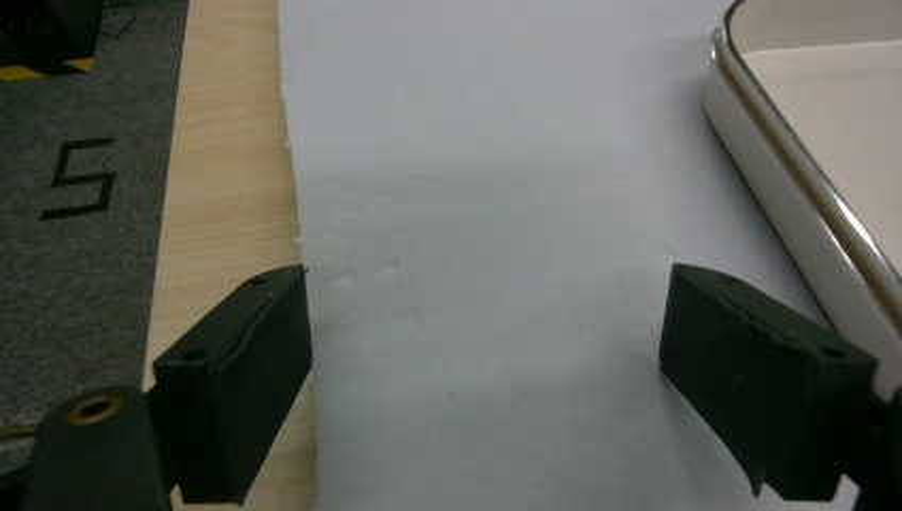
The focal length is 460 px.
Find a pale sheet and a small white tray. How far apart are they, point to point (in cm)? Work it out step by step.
Pale sheet: pixel (518, 175), depth: about 13.3 cm
Small white tray: pixel (803, 90), depth: about 14.9 cm
Difference across the image: about 10.0 cm
Depth difference = 14.9 - 13.3 = 1.6 cm
Distance = sqrt(difference across the image^2 + depth difference^2) = sqrt(10.0^2 + 1.6^2) = 10.1 cm
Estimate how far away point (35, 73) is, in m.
0.984
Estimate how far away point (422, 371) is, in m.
0.104
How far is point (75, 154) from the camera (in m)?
0.876
